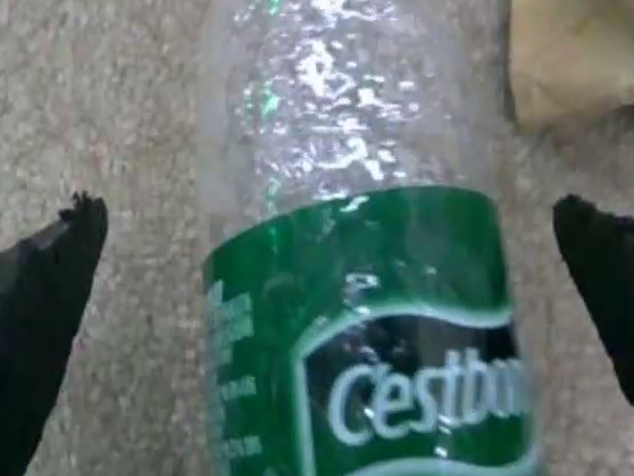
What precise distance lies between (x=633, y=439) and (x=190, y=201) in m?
0.127

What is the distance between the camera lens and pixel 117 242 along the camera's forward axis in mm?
145

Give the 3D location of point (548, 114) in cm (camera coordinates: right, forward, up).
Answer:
(6.5, 15.8, 2.6)

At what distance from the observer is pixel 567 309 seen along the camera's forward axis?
0.155 meters

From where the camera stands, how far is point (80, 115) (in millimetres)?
149

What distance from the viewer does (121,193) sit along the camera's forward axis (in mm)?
147

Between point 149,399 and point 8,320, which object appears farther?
point 149,399

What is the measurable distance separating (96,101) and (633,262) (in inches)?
5.15

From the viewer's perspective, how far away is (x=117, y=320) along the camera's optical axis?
14.3 centimetres

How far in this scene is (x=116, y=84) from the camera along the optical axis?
0.495 feet

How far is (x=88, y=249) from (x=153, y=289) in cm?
3.5

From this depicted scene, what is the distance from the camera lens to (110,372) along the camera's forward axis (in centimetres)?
14.1

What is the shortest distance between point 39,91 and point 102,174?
26mm

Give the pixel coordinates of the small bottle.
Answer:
[356,286]

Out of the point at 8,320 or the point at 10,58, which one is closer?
the point at 8,320

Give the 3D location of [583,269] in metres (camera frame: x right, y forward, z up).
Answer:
(0.055, 0.118, -0.005)

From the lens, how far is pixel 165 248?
146 millimetres
